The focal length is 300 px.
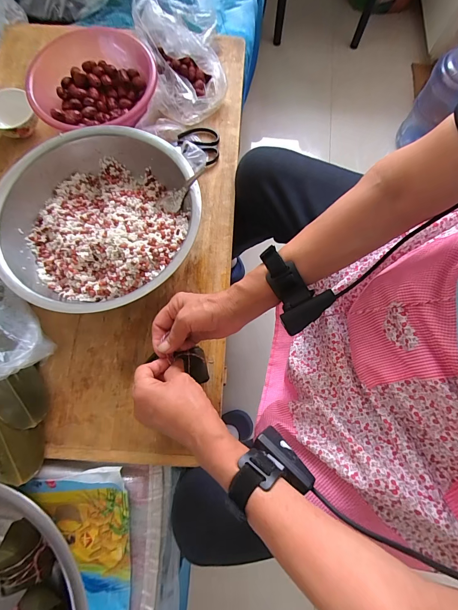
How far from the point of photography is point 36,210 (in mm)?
539

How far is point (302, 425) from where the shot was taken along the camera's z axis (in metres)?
0.381

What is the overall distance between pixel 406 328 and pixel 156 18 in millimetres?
690

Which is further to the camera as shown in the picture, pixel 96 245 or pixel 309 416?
pixel 96 245

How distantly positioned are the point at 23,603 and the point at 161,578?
0.590 feet

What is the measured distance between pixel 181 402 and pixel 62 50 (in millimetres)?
683

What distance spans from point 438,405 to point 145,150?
546 millimetres

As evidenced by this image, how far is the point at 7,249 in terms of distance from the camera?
465 millimetres

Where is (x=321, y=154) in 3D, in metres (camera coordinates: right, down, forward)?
(0.713, -1.153, 2.300)

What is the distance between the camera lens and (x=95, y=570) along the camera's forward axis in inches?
17.16

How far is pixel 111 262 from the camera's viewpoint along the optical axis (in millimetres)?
463

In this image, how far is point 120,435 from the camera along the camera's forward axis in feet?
1.480

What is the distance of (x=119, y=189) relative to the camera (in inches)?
20.82

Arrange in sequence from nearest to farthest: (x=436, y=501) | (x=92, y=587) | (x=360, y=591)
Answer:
(x=360, y=591) < (x=436, y=501) < (x=92, y=587)

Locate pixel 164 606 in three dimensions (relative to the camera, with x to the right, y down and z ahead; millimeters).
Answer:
(-88, 412, 420)

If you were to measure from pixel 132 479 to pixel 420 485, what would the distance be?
0.369 m

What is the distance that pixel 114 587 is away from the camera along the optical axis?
427 millimetres

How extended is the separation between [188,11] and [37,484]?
0.857 metres

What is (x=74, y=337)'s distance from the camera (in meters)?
0.492

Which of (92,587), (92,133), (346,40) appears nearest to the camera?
(92,587)

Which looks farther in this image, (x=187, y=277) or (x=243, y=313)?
(x=187, y=277)

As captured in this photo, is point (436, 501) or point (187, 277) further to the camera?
point (187, 277)

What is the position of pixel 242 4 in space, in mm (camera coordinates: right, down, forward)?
(34, -752, 747)
